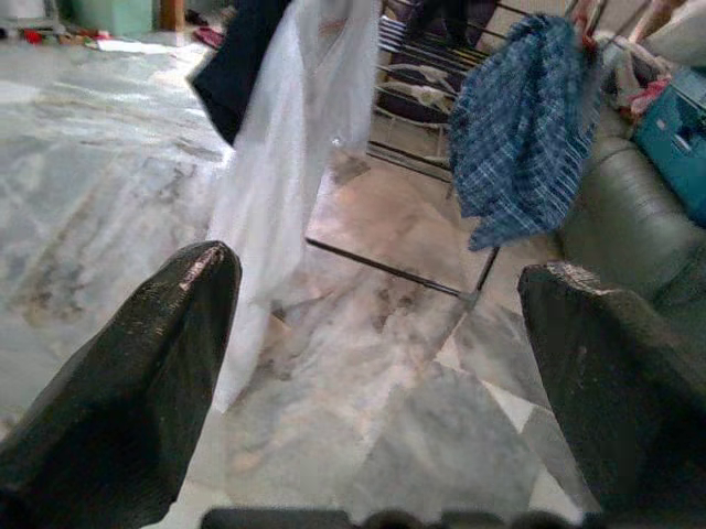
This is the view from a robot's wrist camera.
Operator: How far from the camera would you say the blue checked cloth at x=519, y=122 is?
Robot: Close to 58.9cm.
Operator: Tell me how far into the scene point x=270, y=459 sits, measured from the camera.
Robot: Looks like 82.5cm.
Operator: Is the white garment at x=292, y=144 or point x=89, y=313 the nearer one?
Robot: The white garment at x=292, y=144 is nearer the lens.
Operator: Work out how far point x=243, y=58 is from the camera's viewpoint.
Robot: I'd estimate 45.0cm.
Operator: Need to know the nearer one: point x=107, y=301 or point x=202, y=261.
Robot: Point x=202, y=261 is closest.
